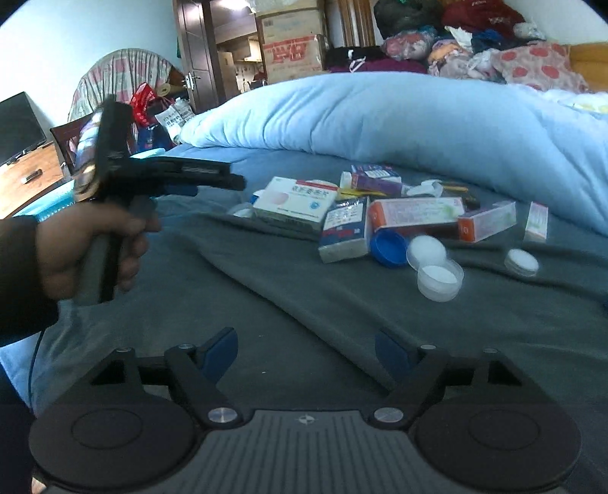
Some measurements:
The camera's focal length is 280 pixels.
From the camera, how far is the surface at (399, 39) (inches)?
46.9in
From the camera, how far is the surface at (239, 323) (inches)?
8.7in
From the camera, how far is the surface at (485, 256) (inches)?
9.9in
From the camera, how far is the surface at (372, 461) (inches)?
1.6in
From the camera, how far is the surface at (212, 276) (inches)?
11.0in
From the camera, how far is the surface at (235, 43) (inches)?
164.2in
